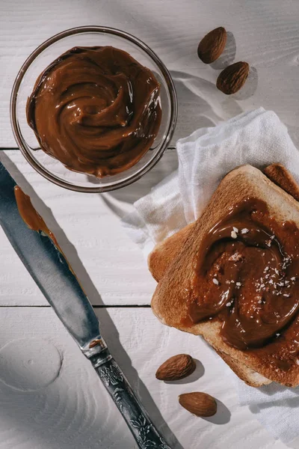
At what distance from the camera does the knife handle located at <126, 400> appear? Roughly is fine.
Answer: 0.44 m.
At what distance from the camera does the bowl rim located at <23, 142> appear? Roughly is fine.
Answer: 0.42 m.
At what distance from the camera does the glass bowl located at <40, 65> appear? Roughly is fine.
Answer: 0.42 m.
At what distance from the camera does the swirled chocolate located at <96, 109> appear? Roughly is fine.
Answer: 0.39 m.
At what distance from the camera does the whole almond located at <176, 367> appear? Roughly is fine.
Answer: 0.45 m.
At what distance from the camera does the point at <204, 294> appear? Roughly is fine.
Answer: 0.40 m.
